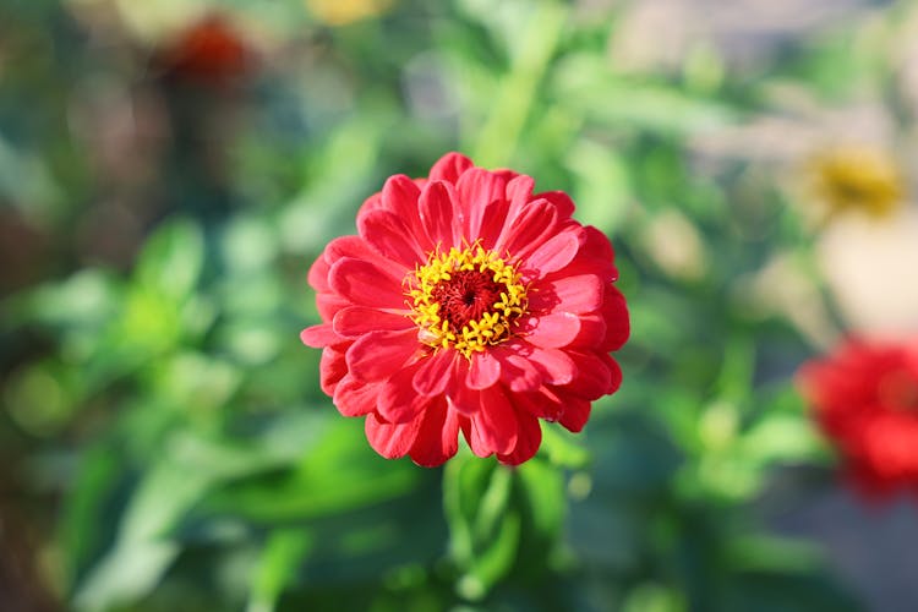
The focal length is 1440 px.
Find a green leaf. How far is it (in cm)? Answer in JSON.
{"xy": [171, 260], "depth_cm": 42.7}
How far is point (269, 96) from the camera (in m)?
0.614
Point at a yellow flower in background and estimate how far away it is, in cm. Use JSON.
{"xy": [857, 180], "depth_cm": 54.1}
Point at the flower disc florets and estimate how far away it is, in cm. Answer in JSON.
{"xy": [465, 299], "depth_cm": 29.3}
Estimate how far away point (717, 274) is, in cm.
48.9
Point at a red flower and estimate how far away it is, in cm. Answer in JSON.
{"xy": [468, 315], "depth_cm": 29.1}
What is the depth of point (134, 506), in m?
0.395
